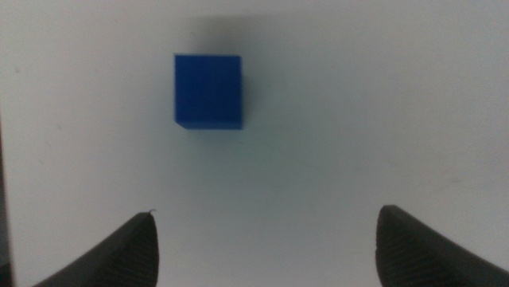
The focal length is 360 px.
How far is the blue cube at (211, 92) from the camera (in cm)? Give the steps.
Actual size ~ 4.9 cm
Edge pixels: (174, 92), (242, 92)
Size in the image = 242 - 174 = 68 px
Distance = focal length * actual size / size in the image = 360 * 4.9 / 68 = 25.9 cm
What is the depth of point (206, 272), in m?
0.306
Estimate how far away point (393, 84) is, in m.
0.316
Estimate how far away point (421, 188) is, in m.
0.311
